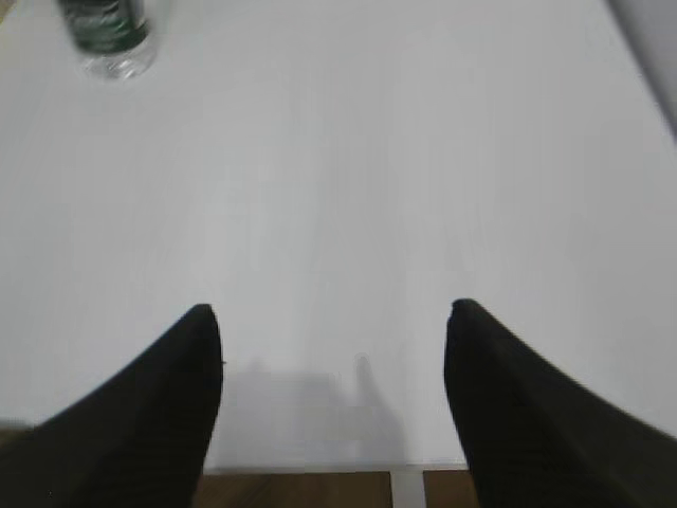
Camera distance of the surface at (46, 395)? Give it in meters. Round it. About 0.29 m.
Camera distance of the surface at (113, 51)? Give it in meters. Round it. About 0.42 m.
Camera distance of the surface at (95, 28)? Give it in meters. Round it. About 0.40 m.
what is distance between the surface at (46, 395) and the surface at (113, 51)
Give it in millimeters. Around 267 mm.
